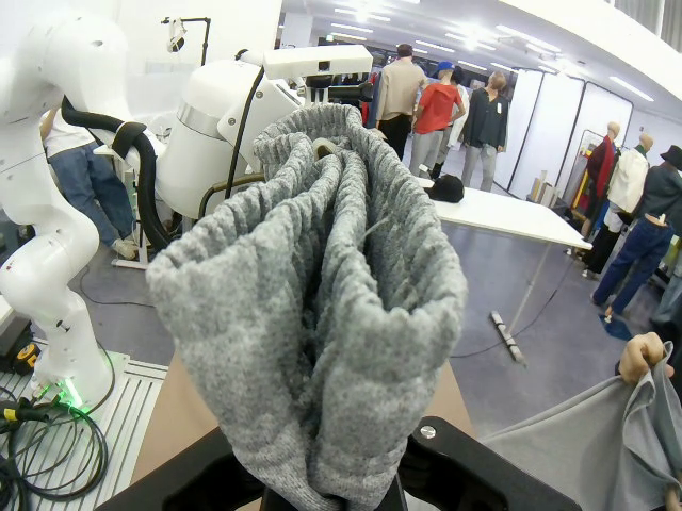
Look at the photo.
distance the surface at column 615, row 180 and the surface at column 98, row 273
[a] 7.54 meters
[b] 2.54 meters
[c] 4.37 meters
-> c
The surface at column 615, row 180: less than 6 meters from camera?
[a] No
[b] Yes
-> b
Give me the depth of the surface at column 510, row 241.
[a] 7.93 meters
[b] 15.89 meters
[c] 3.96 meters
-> c
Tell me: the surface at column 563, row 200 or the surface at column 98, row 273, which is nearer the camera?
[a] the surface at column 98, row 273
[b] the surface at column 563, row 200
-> a
